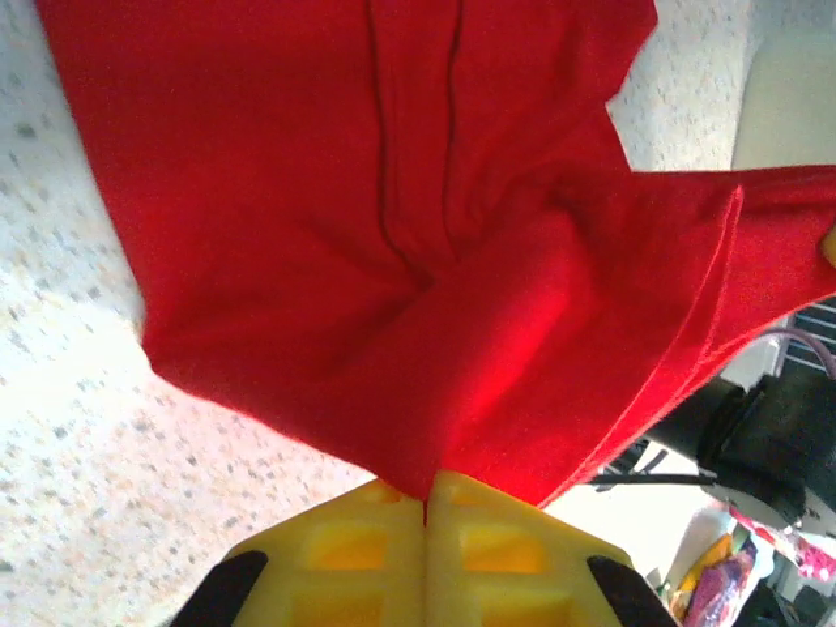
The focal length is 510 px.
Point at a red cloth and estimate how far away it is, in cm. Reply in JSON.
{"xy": [401, 254], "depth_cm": 21.0}
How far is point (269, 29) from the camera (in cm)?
15.5
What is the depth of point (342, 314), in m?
0.198
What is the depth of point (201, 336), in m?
0.171
